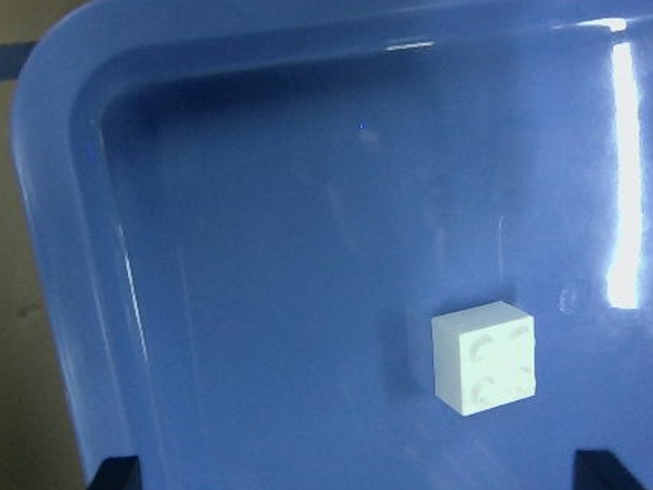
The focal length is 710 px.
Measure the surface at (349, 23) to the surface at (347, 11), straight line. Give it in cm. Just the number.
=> 0.6
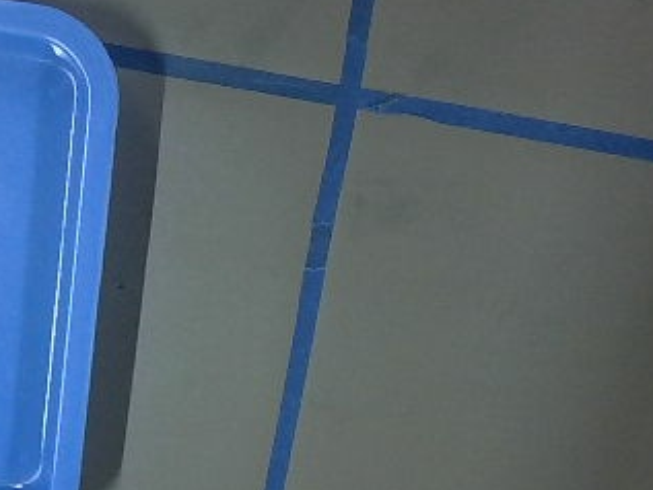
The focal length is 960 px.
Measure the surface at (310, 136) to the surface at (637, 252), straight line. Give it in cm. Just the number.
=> 16.9
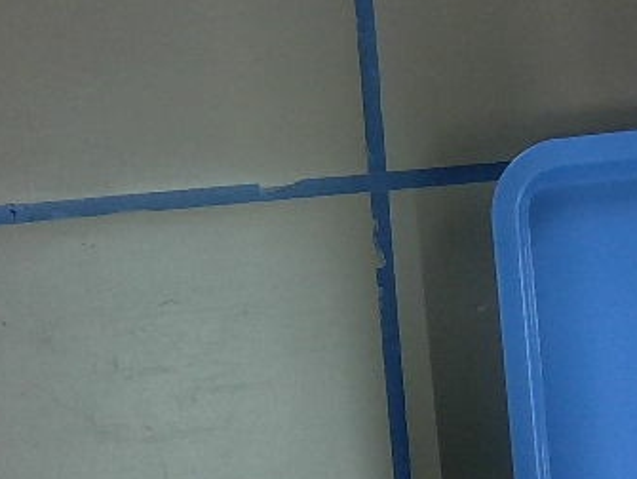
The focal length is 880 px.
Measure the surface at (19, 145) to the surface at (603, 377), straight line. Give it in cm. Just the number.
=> 34.1
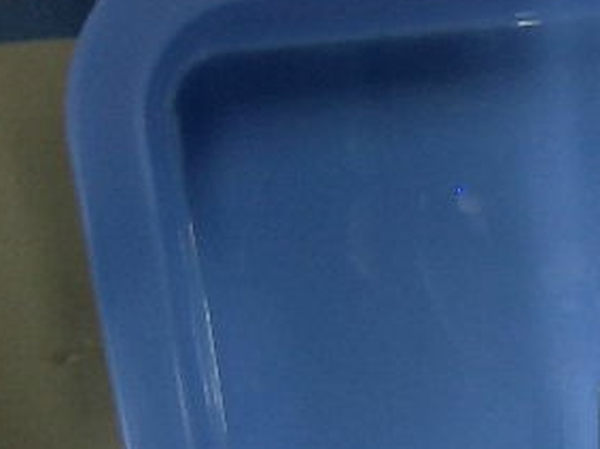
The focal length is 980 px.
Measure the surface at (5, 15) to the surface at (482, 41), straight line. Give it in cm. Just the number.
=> 10.7
